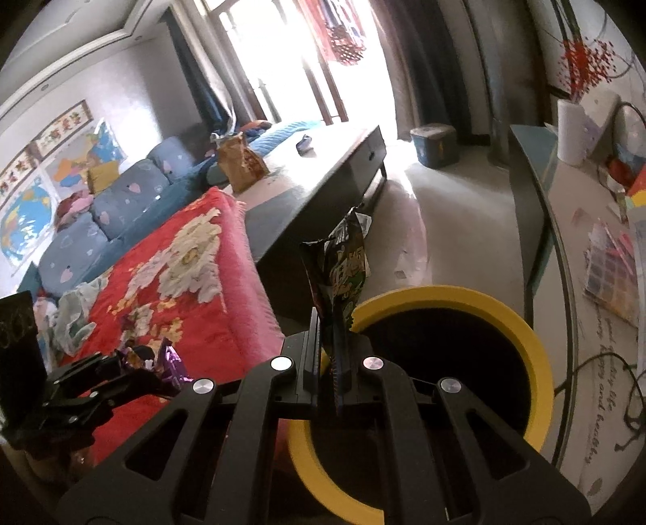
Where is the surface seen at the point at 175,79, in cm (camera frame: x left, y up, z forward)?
(208.8, 250.4, 237.0)

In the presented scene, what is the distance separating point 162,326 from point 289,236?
476 mm

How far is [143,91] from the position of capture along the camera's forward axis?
2.125m

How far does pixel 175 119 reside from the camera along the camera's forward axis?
8.595 ft

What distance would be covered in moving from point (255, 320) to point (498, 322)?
0.293m

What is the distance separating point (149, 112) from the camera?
7.521 ft

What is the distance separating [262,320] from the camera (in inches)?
12.98

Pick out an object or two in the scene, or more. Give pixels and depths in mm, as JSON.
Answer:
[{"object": "low dark table", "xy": [323, 182], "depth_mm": 871}, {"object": "dark green snack packet", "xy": [343, 267], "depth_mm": 103}, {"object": "yellow-rimmed bin", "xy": [525, 335], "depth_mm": 186}]

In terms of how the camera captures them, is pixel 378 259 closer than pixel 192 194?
Yes

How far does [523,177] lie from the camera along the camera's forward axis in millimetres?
616

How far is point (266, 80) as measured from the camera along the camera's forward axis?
2.226 metres

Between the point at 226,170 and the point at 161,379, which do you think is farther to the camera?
the point at 226,170

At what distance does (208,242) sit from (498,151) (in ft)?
5.704

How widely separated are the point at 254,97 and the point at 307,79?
0.727 m

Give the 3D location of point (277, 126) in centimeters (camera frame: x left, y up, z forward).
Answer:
(45.7, 130.9, 222.1)

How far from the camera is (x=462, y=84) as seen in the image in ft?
4.096

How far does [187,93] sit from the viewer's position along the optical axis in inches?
101.19
